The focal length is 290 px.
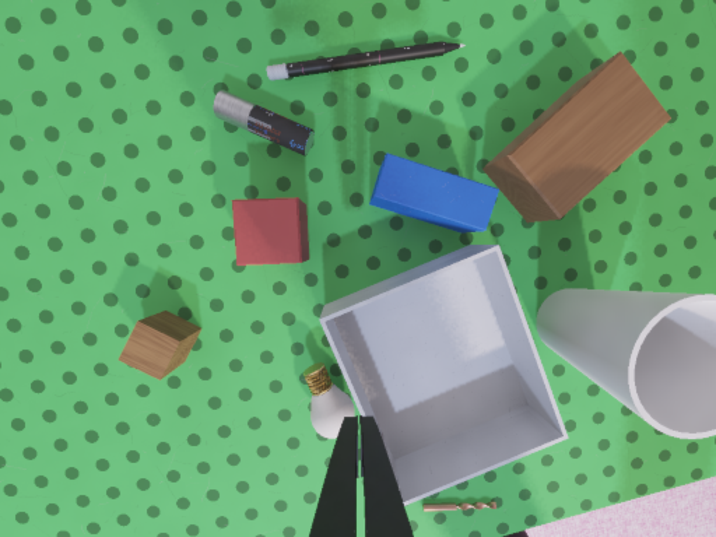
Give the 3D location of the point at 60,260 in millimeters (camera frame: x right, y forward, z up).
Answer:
(-217, 215, 6)

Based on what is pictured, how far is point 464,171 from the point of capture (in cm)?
21.9

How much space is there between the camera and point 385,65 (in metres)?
0.210

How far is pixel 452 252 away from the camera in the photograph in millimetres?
223

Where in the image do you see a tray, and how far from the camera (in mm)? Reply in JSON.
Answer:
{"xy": [445, 369], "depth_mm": 230}

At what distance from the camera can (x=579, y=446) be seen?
9.57 inches

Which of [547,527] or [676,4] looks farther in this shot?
[547,527]

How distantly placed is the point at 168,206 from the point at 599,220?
0.324 m

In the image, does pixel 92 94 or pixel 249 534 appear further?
pixel 249 534

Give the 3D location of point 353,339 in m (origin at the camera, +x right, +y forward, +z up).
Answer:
(-0.004, 0.225, -0.054)

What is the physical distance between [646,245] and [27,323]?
0.474 m

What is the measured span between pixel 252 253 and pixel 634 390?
21.5cm

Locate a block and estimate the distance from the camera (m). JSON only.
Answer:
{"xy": [432, 195], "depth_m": 0.179}

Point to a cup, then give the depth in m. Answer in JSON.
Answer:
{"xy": [663, 358], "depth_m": 0.187}

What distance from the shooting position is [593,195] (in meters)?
0.224

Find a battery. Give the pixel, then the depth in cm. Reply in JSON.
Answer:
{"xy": [263, 122], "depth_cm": 19.4}

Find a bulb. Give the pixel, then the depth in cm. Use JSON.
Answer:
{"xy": [326, 402], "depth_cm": 20.4}

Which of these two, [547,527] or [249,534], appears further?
[547,527]

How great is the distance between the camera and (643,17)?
21.4cm

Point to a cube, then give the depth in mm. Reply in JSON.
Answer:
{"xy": [270, 231], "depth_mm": 179}

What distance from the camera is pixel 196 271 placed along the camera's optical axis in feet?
0.718

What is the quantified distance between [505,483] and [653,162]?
279 millimetres

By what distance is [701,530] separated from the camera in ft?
3.367
